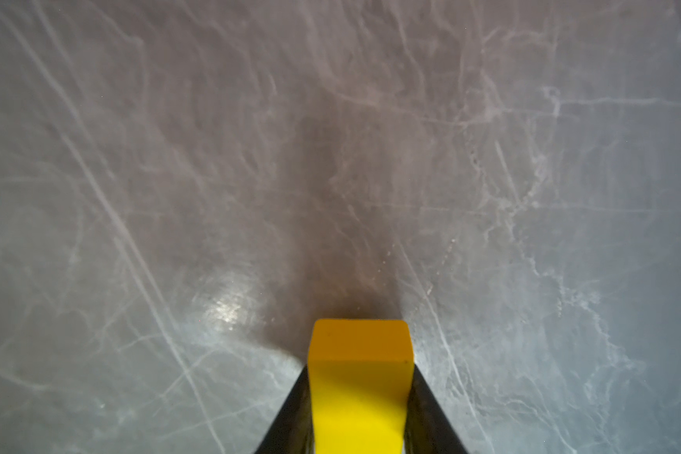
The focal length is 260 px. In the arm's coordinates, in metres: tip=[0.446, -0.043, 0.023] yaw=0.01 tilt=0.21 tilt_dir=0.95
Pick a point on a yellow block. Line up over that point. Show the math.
Yellow block: pixel (359, 389)
Where the gripper would land: (361, 377)
Offset right in the image ≈ -0.002 m
Offset up in the image ≈ 0.008 m (measured in the arm's xy plane; from this camera angle, the point appears below the landing spot)
Image right, in the arm's axes = (cos(yaw), sin(yaw)) = (cos(0.01), sin(0.01)) = (1.000, 0.010)
Image up, in the arm's axes = (-sin(yaw), cos(yaw)) = (-0.010, 1.000)
Move = offset right × image right + offset up × image up = -0.002 × (1.000, 0.010) + 0.008 × (-0.010, 1.000) = (-0.002, 0.008) m
Goal = tip + move = (0.446, -0.043) + (-0.002, 0.008) = (0.444, -0.035) m
Length of the move = √((-0.002)² + 0.008²) = 0.008 m
Lined up before the move (within 0.02 m)? 0.008 < 0.02, so yes
